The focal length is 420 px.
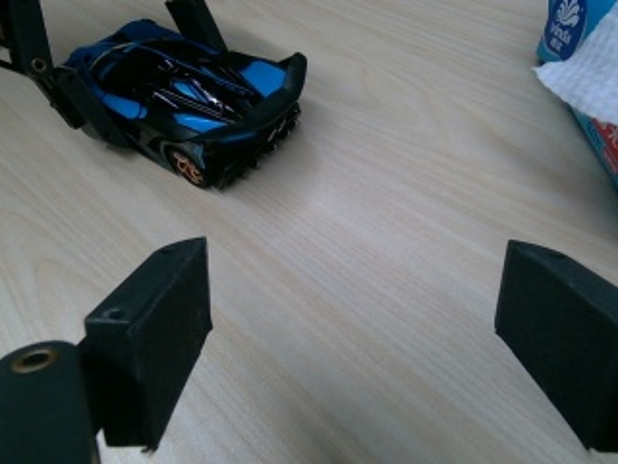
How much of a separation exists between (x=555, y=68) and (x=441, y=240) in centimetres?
7.0

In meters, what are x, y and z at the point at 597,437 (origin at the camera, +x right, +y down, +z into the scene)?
(0.048, 0.034, 0.068)

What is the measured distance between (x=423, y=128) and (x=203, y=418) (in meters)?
0.15

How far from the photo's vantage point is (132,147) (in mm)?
205

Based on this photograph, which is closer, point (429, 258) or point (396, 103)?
point (429, 258)

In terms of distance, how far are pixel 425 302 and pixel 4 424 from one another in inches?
4.96

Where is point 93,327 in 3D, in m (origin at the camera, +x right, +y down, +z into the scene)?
(-0.033, 0.015, 0.064)

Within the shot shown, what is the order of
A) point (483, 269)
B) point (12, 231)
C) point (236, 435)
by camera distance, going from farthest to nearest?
point (12, 231) → point (483, 269) → point (236, 435)

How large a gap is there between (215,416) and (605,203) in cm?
16.8

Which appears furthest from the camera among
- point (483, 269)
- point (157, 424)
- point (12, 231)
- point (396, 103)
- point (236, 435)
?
point (396, 103)

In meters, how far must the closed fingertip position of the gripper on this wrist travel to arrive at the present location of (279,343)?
0.05

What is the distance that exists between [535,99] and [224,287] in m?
0.17

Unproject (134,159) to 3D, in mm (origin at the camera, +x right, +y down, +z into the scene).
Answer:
(-85, -35, 205)

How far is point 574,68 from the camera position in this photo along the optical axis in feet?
0.44

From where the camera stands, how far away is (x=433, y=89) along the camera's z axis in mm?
216

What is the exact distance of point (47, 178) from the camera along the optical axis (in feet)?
0.66

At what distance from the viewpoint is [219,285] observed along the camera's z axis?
0.525ft

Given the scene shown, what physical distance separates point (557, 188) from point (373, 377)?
0.11 m

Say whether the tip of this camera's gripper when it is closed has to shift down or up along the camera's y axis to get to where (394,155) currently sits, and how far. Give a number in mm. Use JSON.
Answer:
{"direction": "up", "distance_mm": 41}

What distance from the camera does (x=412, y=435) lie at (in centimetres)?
12.4

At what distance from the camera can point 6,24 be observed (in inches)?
6.44

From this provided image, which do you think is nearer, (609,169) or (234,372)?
(234,372)

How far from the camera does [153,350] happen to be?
6.9 cm

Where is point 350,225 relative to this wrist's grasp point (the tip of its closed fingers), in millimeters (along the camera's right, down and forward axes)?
(7, -9, 59)

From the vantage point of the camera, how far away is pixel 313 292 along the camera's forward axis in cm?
15.5

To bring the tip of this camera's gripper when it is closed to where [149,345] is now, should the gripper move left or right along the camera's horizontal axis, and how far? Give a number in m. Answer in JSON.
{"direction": "left", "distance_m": 0.036}

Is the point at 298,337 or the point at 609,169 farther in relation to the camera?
the point at 609,169
